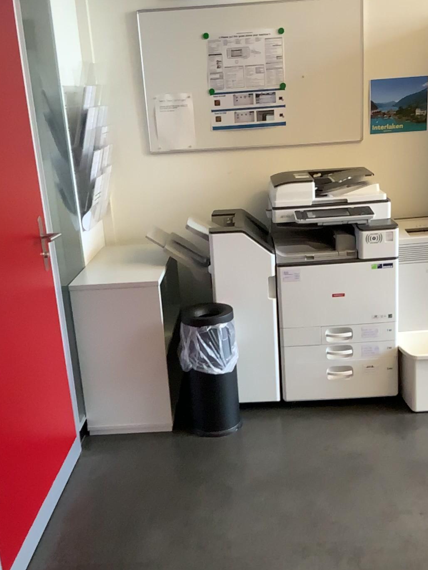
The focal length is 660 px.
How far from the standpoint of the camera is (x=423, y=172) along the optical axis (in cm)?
370

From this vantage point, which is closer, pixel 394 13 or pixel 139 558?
pixel 139 558

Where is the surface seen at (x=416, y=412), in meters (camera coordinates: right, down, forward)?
(1.00, 0.63, 3.22)

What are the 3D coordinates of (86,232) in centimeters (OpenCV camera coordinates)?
(-72, -30, 379)

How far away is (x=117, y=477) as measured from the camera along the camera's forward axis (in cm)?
288

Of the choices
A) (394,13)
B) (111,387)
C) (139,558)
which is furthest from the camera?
(394,13)

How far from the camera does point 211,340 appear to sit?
3067 mm

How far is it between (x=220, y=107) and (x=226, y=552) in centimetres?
232

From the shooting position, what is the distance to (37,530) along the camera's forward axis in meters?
2.52

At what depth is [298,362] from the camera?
3311mm

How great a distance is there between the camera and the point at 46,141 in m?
2.96

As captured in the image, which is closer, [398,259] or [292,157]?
[398,259]

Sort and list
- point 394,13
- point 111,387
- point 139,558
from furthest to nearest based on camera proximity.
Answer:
point 394,13 → point 111,387 → point 139,558

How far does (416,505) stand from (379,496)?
15 cm

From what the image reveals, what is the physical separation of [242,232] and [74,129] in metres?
1.07

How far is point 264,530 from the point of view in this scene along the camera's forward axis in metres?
2.46

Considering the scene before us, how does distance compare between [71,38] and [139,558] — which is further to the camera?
[71,38]

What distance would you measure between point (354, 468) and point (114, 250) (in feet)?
5.82

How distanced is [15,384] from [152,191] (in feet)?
5.66

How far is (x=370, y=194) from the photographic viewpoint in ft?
10.7

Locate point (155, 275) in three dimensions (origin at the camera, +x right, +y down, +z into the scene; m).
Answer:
(-0.27, -0.04, 3.09)

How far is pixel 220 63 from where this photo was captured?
3.57 m

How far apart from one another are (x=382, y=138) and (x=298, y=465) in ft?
6.16
